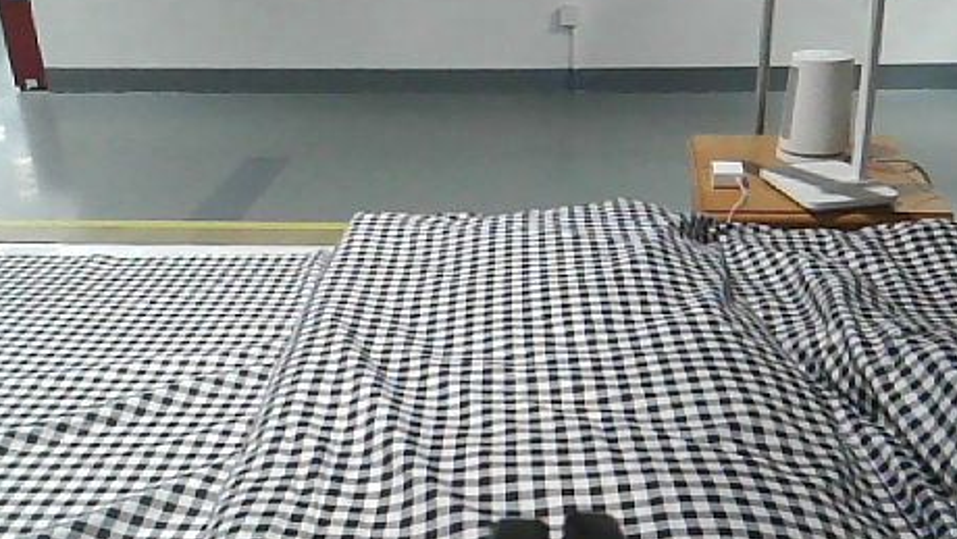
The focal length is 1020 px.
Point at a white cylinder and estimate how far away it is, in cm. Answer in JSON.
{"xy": [816, 107], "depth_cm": 183.7}
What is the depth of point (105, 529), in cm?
89.4
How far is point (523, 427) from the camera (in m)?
0.881
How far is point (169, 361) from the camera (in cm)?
119.0
